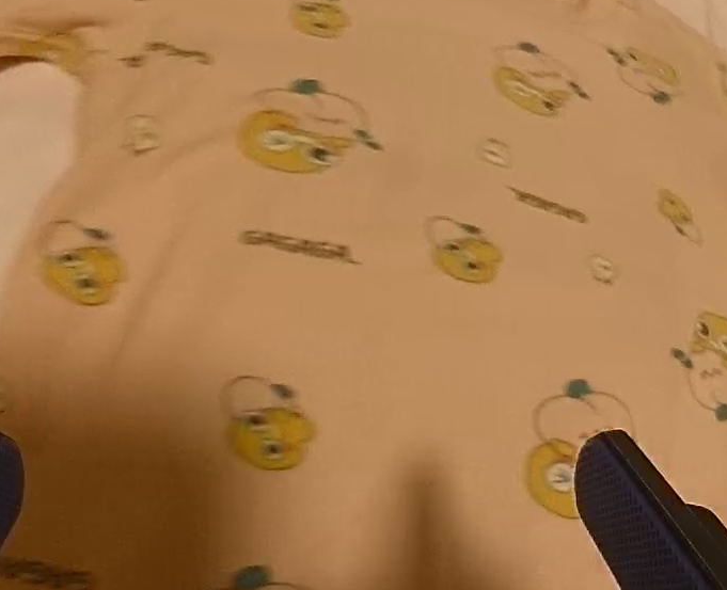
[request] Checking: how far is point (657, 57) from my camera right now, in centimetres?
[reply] 31.7
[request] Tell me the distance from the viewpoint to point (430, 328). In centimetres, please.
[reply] 19.2
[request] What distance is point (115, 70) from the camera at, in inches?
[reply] 7.6
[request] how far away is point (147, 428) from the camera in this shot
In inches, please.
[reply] 6.0
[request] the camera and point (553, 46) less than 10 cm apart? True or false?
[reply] False
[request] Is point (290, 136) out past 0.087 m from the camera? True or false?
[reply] True
